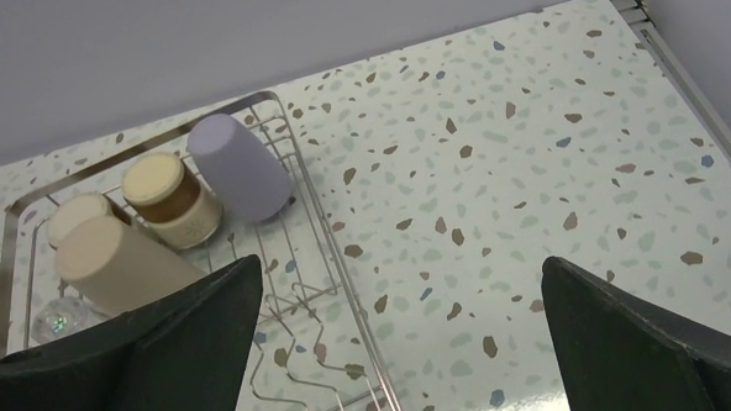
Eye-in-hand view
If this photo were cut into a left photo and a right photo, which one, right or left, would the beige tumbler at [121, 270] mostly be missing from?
right

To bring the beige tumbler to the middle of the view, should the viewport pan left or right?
left

